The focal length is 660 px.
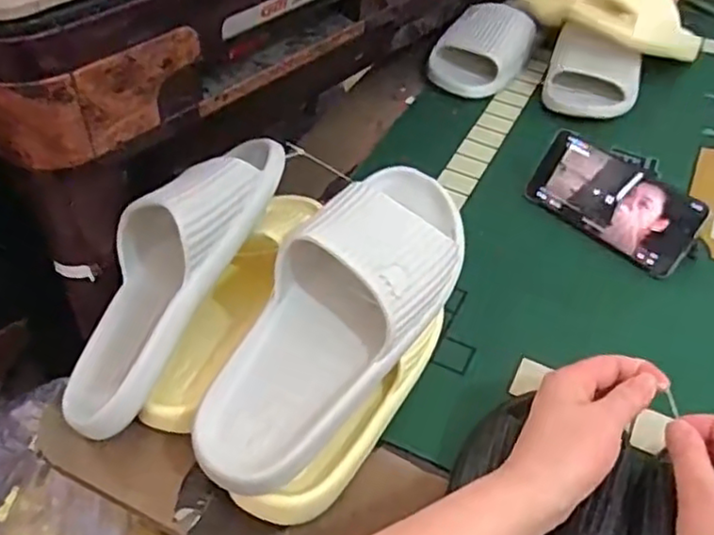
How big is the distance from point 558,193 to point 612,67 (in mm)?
276

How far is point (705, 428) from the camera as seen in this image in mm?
410

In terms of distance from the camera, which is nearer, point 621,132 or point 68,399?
point 68,399

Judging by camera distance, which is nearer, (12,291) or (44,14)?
(44,14)

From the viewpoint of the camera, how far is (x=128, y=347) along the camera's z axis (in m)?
0.50

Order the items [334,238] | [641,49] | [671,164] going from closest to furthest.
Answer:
[334,238] < [671,164] < [641,49]

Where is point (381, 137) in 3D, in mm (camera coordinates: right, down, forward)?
(28, -151, 771)

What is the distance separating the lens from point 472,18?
0.86 m

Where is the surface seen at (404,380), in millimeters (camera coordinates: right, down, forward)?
(35, 84, 494)

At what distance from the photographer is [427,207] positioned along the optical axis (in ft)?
1.64

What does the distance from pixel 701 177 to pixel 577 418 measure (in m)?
0.46

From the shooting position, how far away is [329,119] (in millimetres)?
771

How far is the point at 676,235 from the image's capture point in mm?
604

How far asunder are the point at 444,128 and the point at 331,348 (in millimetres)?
427

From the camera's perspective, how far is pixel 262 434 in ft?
1.41

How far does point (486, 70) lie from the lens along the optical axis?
33.04 inches

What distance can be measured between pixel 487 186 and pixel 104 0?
0.41m

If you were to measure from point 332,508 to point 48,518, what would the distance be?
26.0 centimetres

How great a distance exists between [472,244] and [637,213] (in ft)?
0.51

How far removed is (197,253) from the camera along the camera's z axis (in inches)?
18.89

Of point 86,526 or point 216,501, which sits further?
point 86,526

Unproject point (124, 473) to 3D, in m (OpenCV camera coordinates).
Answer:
(-0.162, 0.144, 0.462)

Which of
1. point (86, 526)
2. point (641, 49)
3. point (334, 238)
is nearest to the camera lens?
point (334, 238)
